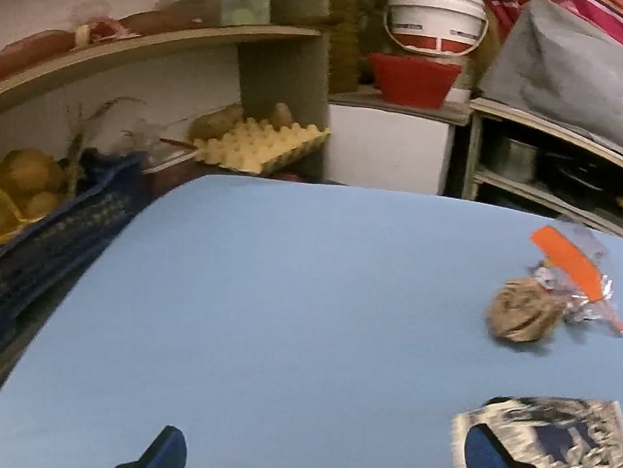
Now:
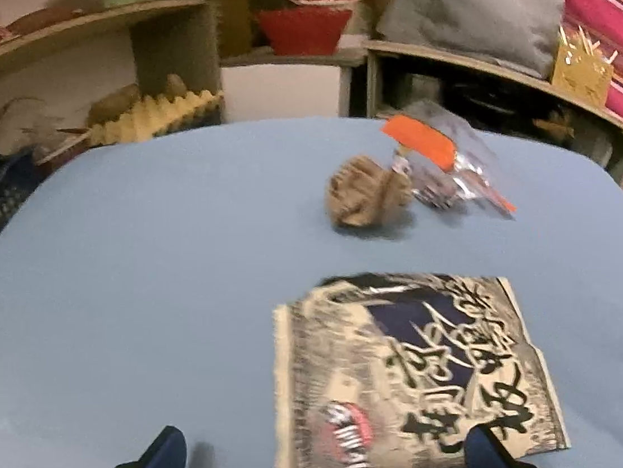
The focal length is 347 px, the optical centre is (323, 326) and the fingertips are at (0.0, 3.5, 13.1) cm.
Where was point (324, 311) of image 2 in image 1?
[500, 428]
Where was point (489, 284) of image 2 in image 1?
[608, 409]
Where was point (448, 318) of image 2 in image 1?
[584, 443]
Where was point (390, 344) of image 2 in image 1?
[547, 462]
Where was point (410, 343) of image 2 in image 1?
[560, 462]
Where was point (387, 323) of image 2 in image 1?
[545, 443]
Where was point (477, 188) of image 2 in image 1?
[600, 306]
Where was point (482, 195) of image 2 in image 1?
[604, 316]
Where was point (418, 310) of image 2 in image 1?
[566, 435]
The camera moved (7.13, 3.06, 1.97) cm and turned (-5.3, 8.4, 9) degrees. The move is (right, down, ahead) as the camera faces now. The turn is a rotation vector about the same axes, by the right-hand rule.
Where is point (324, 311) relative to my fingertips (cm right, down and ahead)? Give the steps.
Same point in image 1: (500, 428)
Lens distortion: too large to triangulate
Depth ≈ 15.0 cm
Right of the camera = (x - centre x) · depth / focal length = (324 - 323) · 15.0 / 347 = 0.0 cm
Down from the camera = (y - centre y) · depth / focal length = (311 - 326) · 15.0 / 347 = -0.6 cm
Offset = (right, down, depth) - fingertips = (0.0, -0.6, 15.0) - (0.0, 3.5, 13.1) = (0.0, -4.1, 1.9) cm
Between the fingers? no
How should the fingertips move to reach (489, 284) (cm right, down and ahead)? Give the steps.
Same point in image 1: (608, 409)
Lens distortion: too large to triangulate
Depth ≈ 16.3 cm
Right of the camera ≈ 8.6 cm
Down from the camera ≈ -2.1 cm
Offset = (right, down, depth) - fingertips = (8.6, -2.1, 16.3) - (0.0, 3.5, 13.1) = (8.6, -5.6, 3.2) cm
Between the fingers? no
